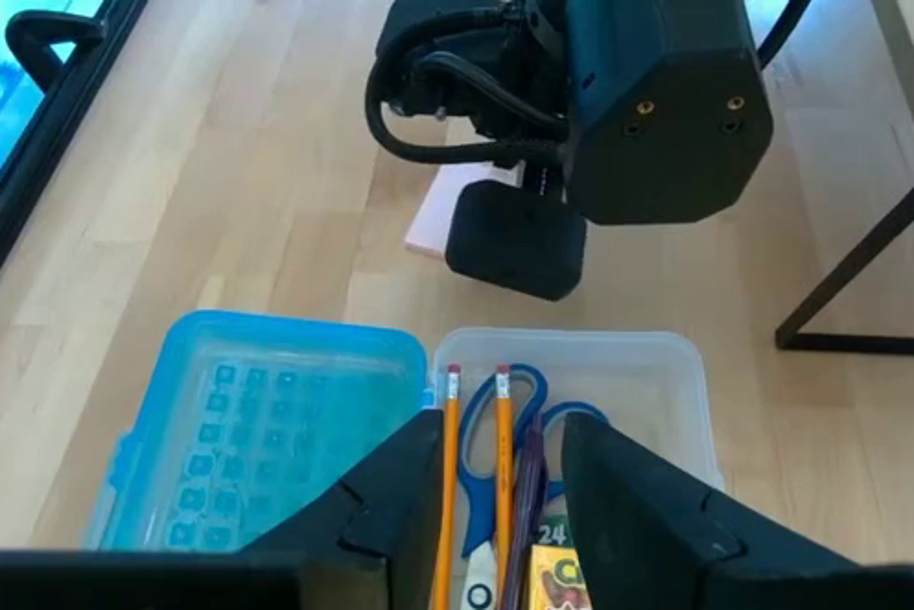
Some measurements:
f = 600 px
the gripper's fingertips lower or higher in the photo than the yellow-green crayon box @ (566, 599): Higher
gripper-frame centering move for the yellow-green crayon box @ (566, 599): Right: 4 cm and down: 13 cm
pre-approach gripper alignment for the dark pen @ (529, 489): Right: 3 cm and down: 11 cm
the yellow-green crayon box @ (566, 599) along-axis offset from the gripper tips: 10 cm
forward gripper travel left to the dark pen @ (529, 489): 15 cm
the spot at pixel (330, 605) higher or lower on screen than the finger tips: Lower
